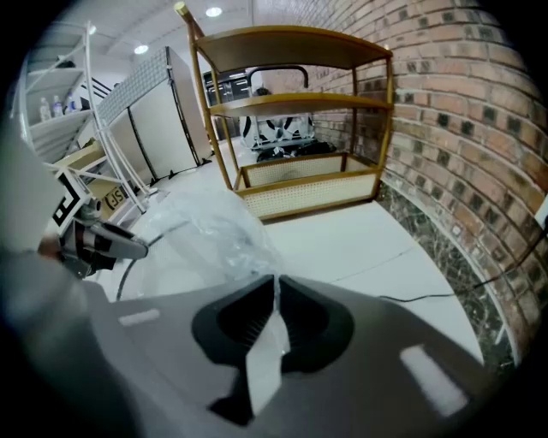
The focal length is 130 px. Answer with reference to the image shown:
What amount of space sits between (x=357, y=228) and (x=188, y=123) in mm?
2166

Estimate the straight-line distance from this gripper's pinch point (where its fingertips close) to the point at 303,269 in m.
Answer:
0.318

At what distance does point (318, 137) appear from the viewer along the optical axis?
3.553ft

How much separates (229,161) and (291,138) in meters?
0.865

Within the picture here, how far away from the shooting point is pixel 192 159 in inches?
61.08

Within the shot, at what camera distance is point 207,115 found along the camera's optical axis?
0.923ft

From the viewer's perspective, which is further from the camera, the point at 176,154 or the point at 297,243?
the point at 176,154

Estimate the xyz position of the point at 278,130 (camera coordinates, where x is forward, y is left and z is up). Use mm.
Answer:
(1082, -27, 784)

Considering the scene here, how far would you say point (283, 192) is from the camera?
1.525 ft

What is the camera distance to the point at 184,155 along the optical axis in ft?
4.912

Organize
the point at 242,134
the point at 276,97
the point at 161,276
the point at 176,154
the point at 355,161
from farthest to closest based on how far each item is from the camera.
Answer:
the point at 176,154
the point at 242,134
the point at 355,161
the point at 161,276
the point at 276,97

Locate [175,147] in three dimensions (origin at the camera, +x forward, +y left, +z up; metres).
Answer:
(1.410, 1.392, 0.930)

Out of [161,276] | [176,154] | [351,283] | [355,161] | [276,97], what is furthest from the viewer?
[176,154]

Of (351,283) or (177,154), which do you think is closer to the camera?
(351,283)

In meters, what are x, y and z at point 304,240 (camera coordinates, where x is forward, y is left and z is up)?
(0.470, -0.106, -0.097)

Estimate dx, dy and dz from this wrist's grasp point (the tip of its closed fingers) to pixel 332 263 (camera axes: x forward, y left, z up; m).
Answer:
(0.275, -0.189, -0.105)

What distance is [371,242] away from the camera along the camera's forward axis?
1.351ft

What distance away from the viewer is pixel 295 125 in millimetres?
1059

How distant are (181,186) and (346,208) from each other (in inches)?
57.49

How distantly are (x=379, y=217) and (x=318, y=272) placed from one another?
0.393 metres

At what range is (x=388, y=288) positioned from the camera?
0.279 metres

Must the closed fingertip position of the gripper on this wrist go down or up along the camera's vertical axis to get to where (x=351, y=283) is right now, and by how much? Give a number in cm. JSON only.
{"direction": "down", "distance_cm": 14.8}

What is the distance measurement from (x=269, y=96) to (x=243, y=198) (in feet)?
1.081

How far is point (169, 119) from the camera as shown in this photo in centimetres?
115.8

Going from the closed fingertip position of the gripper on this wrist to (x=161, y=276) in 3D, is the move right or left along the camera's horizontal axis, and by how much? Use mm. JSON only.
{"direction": "left", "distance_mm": 480}

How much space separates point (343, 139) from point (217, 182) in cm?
103.3

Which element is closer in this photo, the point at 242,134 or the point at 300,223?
the point at 300,223
